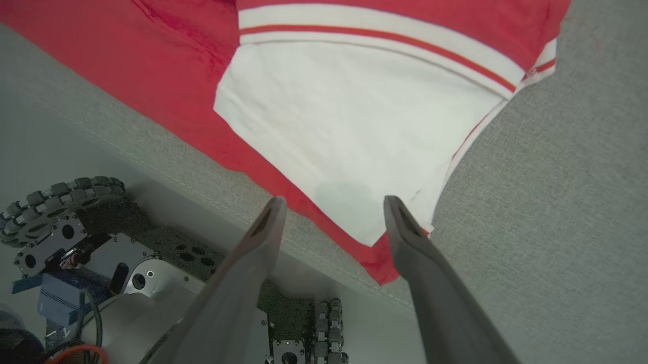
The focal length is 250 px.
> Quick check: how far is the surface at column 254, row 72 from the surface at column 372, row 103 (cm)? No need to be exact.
Roughly 7 centimeters
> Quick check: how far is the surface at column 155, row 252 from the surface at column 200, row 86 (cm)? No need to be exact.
Roughly 38 centimeters
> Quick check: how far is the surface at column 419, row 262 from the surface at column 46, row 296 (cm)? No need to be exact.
Roughly 49 centimeters
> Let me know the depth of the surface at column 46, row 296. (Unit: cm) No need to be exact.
Roughly 32 centimeters
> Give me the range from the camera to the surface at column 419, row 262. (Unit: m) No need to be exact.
Roughly 0.08 meters
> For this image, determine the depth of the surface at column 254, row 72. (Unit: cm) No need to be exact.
Roughly 14 centimeters
